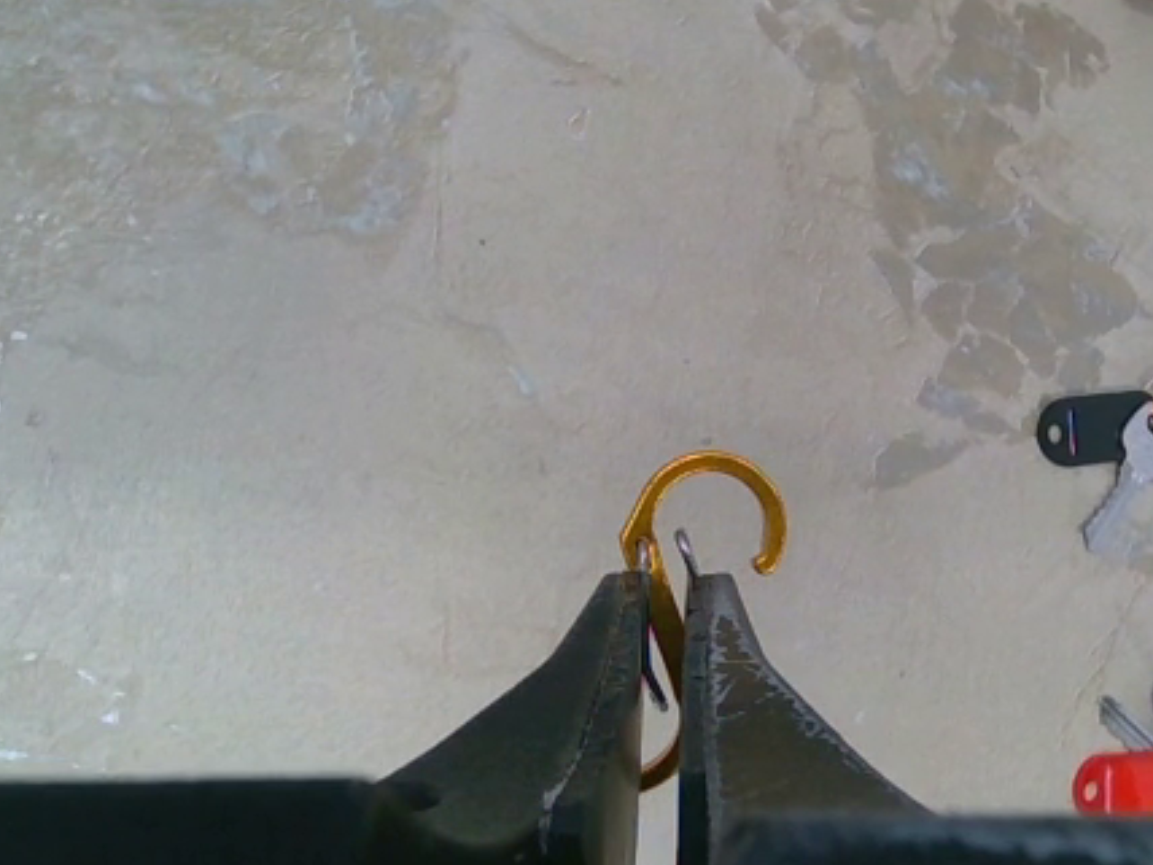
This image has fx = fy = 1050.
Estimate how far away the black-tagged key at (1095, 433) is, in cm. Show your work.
Real span ≈ 2.1 cm
Edges: (1095, 394), (1095, 462)
Span in pixels = 462 − 394 = 68 px
Depth = focal length × real span / span in pixels = 1050 × 2.1 / 68 = 32.4 cm
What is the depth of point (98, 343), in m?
0.243
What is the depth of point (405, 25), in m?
0.274
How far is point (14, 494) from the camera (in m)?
0.235
